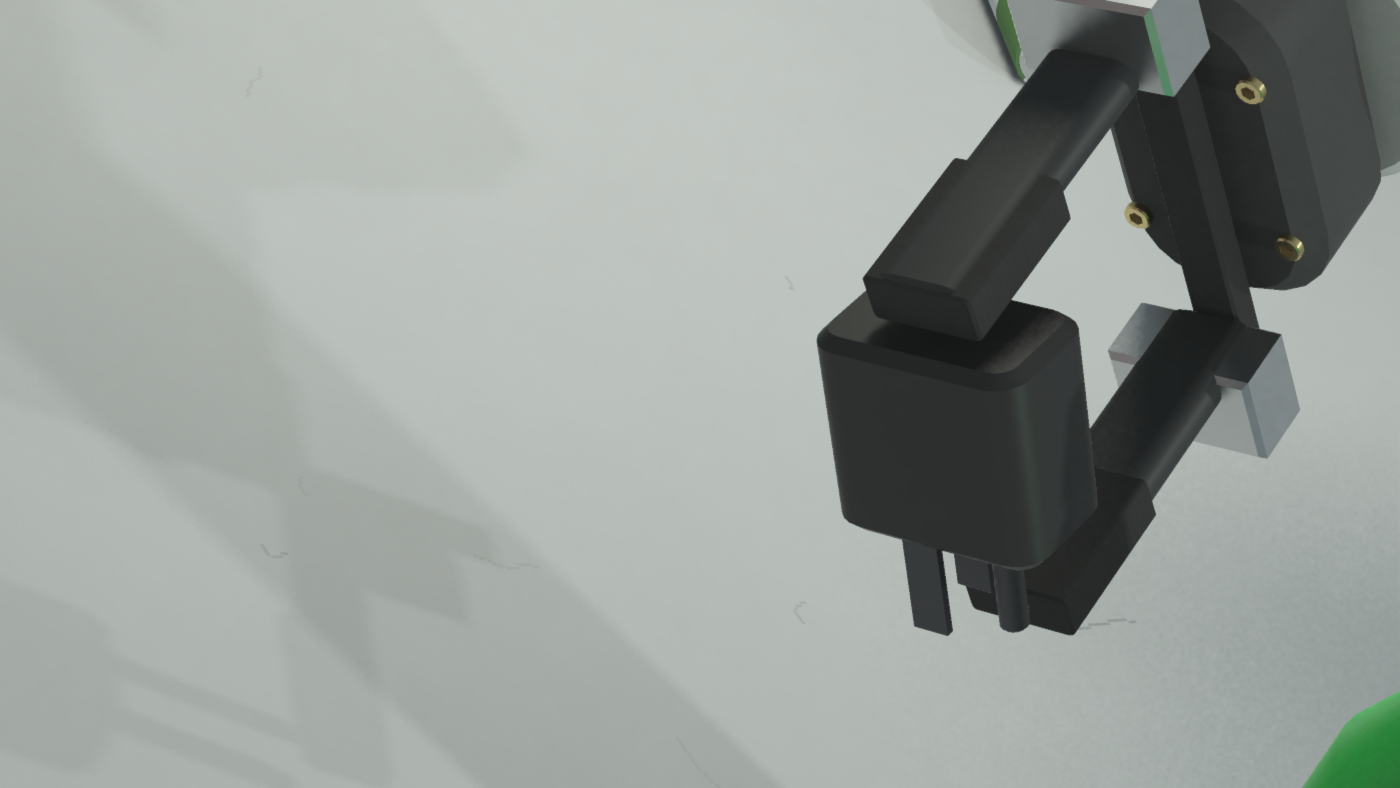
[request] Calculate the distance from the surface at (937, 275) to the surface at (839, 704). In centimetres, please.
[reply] Approximately 15.8 centimetres
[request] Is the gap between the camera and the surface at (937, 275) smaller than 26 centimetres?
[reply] No
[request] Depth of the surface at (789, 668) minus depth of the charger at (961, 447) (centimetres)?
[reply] Approximately 13.7 centimetres
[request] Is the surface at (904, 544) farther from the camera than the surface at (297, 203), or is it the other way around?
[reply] The surface at (297, 203)
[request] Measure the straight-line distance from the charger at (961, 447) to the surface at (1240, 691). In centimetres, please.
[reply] Approximately 21.3 centimetres
